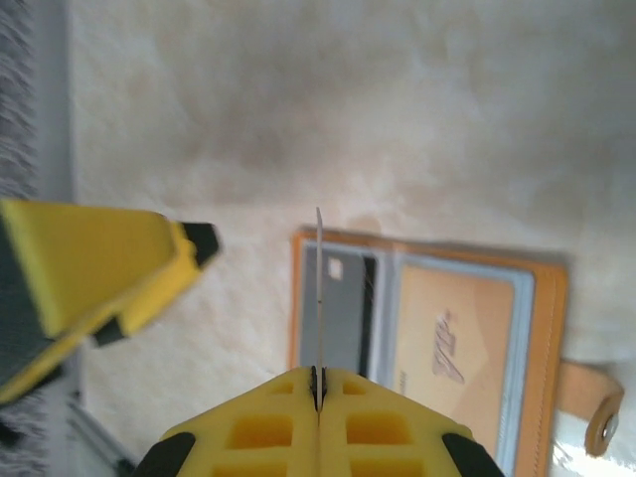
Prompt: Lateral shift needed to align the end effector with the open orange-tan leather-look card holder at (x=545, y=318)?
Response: 9cm right.

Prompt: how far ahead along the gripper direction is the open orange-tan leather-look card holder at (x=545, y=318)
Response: 6cm.

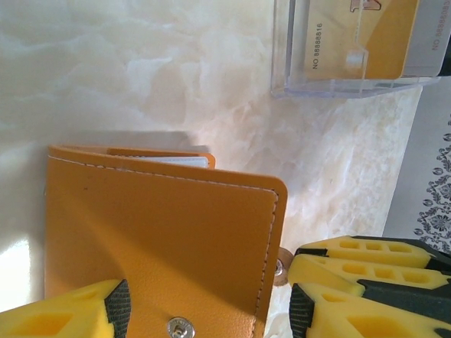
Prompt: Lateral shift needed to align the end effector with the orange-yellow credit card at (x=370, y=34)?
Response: 9cm right.

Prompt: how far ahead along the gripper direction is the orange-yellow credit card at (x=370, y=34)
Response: 12cm.

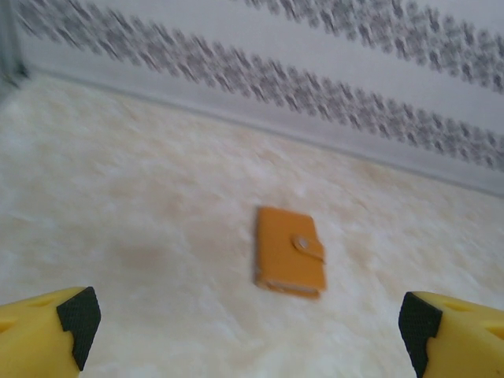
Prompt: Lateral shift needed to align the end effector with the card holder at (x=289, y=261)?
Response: 4cm right.

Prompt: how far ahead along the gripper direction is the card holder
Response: 21cm.

